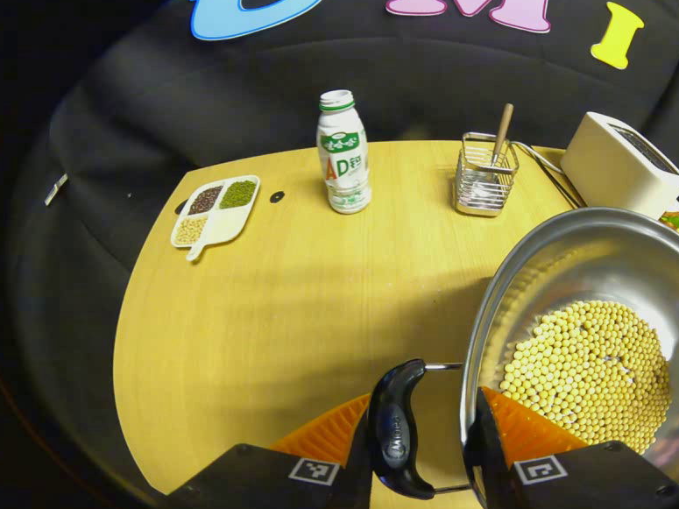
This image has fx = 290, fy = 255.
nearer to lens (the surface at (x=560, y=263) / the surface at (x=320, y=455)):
the surface at (x=320, y=455)
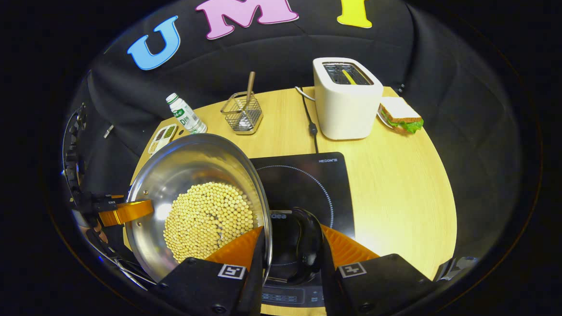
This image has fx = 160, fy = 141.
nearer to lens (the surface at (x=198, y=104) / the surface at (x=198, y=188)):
the surface at (x=198, y=188)
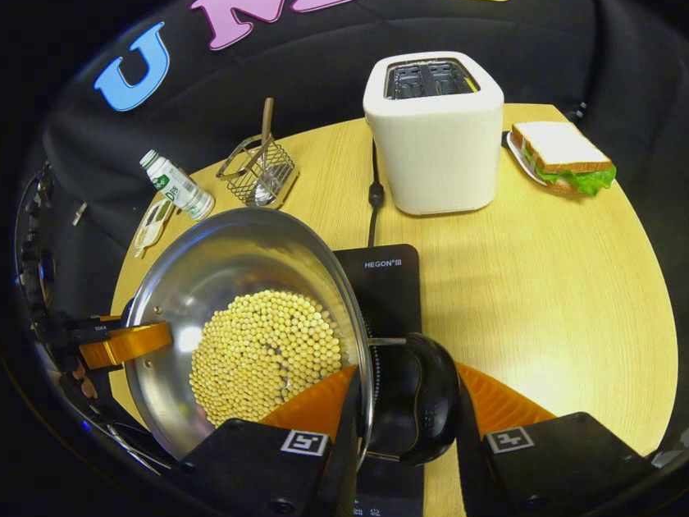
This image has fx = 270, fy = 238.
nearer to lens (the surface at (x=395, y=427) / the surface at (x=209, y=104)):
the surface at (x=395, y=427)
